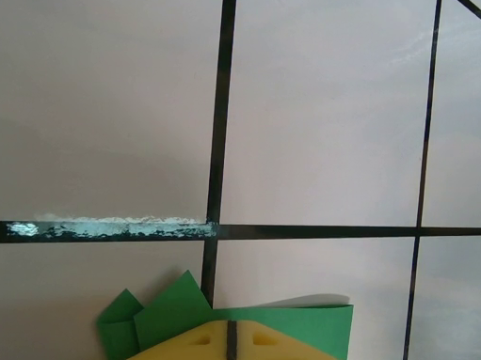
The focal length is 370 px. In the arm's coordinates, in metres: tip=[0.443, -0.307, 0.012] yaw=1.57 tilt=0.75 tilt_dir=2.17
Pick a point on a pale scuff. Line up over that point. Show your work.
Pale scuff: at (115, 227)
Going straight down, the gripper lands at: (224, 335)
Error right in the picture ≈ -0.028 m
Error up in the picture ≈ 0.031 m
Picture right, in the arm's axes = (cos(yaw), sin(yaw)) = (cos(1.57), sin(1.57)) = (0.001, 1.000)
Picture up, in the arm's axes = (-sin(yaw), cos(yaw)) = (-1.000, 0.001)
Move = error right × picture right + error up × picture up = -0.028 × (0.001, 1.000) + 0.031 × (-1.000, 0.001) = (-0.031, -0.028) m
Goal = tip + move = (0.443, -0.307) + (-0.031, -0.028) = (0.412, -0.335) m
Distance to move = √((-0.031)² + (-0.028)²) = 0.042 m
Lined up to begin with (within 0.02 m)? 0.042 ≥ 0.02, so no
